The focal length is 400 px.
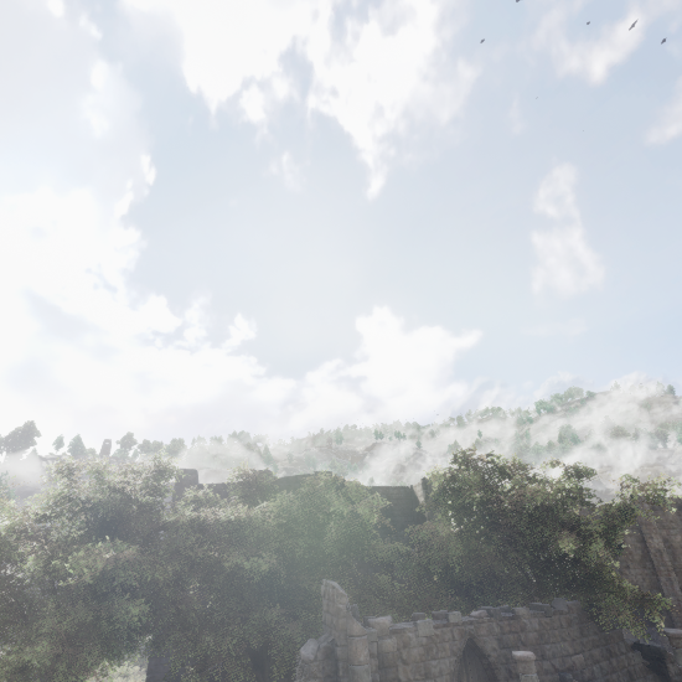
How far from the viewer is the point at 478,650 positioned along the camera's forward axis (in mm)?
14133

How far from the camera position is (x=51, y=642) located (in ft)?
36.5

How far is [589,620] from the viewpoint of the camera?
1567cm

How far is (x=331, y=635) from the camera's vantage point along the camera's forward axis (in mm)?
12565

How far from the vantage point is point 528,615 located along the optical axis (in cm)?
1526

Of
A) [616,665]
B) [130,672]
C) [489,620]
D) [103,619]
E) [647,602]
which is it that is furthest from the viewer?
[130,672]

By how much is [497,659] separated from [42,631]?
561 inches

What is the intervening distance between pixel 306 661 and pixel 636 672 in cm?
1373

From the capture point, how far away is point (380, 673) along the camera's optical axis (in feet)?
41.0

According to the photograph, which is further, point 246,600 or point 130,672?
point 130,672

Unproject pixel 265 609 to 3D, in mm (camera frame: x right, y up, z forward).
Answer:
(-3058, -11048, 16426)

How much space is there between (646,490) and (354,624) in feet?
49.4

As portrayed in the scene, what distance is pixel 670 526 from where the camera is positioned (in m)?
33.8

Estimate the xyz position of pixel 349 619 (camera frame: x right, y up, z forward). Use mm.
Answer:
(249, -8617, 12373)

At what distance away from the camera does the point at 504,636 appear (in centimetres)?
1452

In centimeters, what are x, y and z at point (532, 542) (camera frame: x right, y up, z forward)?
(822, -874, 1724)

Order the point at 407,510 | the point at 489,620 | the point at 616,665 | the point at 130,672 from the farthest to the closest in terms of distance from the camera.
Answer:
1. the point at 407,510
2. the point at 130,672
3. the point at 616,665
4. the point at 489,620

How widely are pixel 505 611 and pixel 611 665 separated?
15.0 ft

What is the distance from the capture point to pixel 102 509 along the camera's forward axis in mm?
14544

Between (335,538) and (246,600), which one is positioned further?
(246,600)

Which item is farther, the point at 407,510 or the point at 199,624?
the point at 407,510

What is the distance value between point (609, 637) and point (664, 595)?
75.5 feet

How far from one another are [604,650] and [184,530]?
17.0 meters
